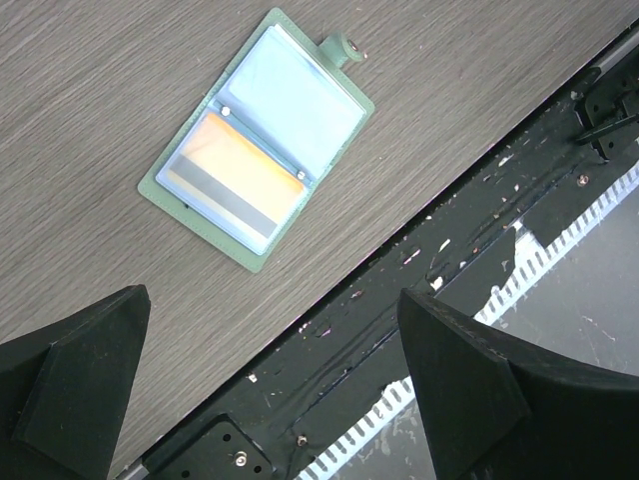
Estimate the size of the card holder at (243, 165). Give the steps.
True size ≈ 17.5 cm
Edge pixels: (195, 232), (337, 34)
Apparent size = √((337 - 195)² + (232 - 34)²) = 244 px
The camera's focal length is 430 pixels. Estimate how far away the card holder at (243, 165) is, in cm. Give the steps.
Depth = focal length · true size / apparent size = 430 · 17.5 / 244 = 30.8 cm
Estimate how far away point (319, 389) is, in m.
0.355
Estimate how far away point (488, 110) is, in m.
0.368
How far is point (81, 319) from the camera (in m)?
0.107
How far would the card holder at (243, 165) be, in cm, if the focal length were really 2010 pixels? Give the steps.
Depth = focal length · true size / apparent size = 2010 · 17.5 / 244 = 144.2 cm
